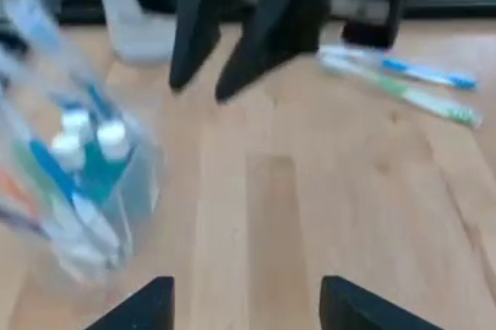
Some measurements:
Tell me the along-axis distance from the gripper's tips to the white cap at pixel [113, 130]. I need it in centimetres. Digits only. 26.9
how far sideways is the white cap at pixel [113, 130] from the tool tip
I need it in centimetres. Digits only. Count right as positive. -8.0
